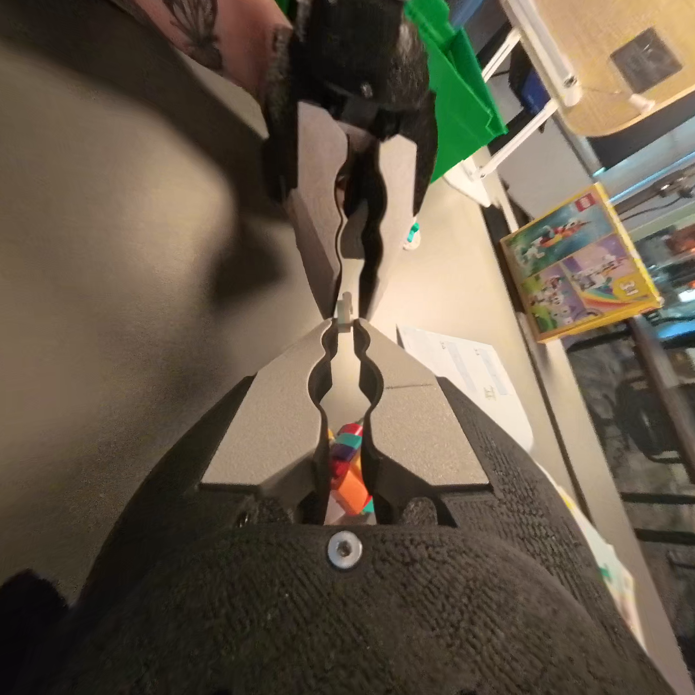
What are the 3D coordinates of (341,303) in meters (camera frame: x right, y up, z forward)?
(-0.003, 0.022, 0.148)

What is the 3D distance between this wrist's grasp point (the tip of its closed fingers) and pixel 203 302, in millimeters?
80

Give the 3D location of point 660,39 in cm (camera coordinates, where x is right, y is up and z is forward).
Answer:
(35.9, 35.4, 33.5)

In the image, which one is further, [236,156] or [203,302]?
[236,156]

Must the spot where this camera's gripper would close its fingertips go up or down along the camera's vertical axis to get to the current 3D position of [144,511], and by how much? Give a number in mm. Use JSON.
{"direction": "down", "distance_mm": 47}

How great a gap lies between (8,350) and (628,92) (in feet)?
1.977

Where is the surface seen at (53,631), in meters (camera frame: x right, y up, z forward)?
(-0.095, -0.091, 0.094)

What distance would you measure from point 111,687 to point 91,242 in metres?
0.165

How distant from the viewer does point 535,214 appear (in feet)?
13.088

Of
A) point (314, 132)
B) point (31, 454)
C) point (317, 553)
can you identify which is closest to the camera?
point (317, 553)

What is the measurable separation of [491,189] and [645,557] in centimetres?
366.2

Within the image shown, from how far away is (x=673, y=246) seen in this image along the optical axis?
4179 millimetres

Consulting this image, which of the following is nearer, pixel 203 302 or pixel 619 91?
pixel 203 302

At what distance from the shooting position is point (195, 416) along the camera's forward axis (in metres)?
0.140

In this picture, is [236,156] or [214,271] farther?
[236,156]

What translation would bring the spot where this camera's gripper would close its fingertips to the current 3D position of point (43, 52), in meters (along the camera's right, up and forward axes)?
(-0.161, 0.143, 0.001)

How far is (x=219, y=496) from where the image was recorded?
2.47 inches

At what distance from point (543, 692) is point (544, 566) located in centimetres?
1.8

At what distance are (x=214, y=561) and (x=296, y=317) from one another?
158mm

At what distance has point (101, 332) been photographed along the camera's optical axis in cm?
12.9

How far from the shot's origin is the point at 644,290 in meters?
0.370

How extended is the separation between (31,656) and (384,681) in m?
0.126

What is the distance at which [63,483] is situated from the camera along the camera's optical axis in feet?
0.349

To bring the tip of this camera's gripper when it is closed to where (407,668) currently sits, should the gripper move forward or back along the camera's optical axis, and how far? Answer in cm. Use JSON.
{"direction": "back", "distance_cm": 11.5}

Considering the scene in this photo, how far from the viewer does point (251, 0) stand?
0.543ft

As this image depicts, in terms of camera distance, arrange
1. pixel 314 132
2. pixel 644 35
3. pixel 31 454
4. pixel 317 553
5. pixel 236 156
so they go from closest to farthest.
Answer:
pixel 317 553 → pixel 31 454 → pixel 314 132 → pixel 236 156 → pixel 644 35

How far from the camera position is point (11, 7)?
152mm
